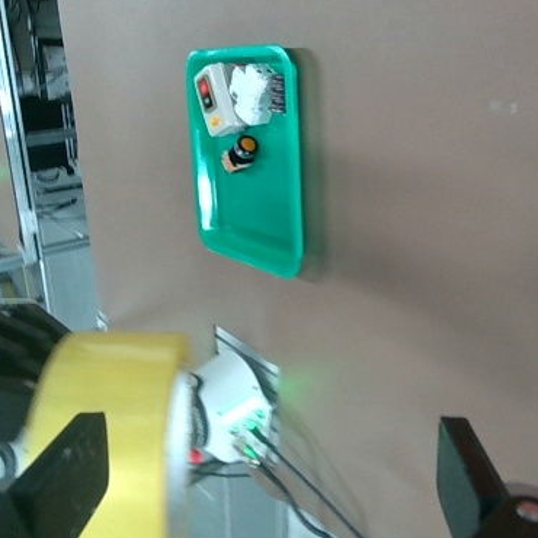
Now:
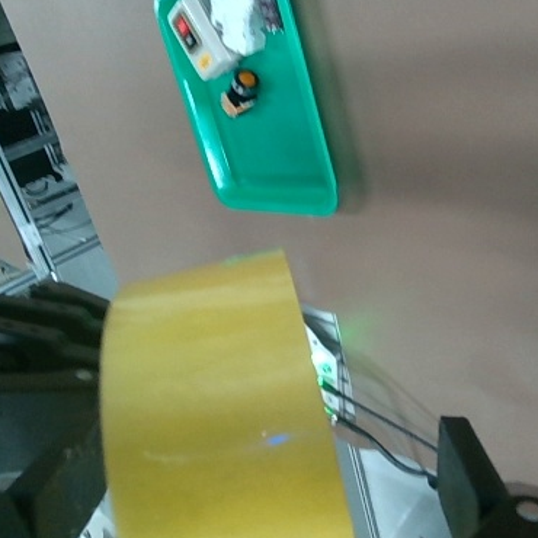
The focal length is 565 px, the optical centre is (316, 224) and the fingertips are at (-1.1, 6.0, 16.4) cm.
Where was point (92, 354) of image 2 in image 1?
[38, 369]
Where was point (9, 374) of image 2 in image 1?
out of view
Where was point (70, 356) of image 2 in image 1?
[24, 367]
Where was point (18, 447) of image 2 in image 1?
out of view
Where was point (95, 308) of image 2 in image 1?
[53, 333]
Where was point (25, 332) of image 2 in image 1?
[0, 344]
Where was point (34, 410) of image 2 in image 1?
out of view
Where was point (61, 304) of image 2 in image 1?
[30, 326]
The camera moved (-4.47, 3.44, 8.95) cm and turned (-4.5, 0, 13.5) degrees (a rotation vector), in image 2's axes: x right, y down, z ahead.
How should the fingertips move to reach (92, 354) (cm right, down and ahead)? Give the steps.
Match in image 1: (38, 369)
Lens distortion: small, but the parallax is too slight for a reliable depth
Depth by eye ≈ 16.5 cm
Right of the camera = (x - centre x) * depth / focal length = (92 - 316) * 16.5 / 565 = -6.5 cm
Down from the camera = (y - centre y) * depth / focal length = (354 - 224) * 16.5 / 565 = 3.8 cm
From the fingertips = (right, down, depth) - fingertips = (-6.5, 3.8, 16.5) - (-1.1, 6.0, 16.4) = (-5.4, -2.2, 0.1) cm
Would the fingertips close on that exact spot? no
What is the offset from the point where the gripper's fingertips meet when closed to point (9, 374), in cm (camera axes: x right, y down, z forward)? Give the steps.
Match in image 1: out of view, so can't triangulate
Depth by eye ≈ 15.3 cm
Right of the camera = (x - centre x) * depth / focal length = (9 - 316) * 15.3 / 565 = -8.3 cm
Down from the camera = (y - centre y) * depth / focal length = (374 - 224) * 15.3 / 565 = 4.1 cm
From the fingertips = (right, down, depth) - fingertips = (-8.3, 4.1, 15.3) - (-1.1, 6.0, 16.4) = (-7.2, -1.9, -1.1) cm
Would the fingertips close on that exact spot? no
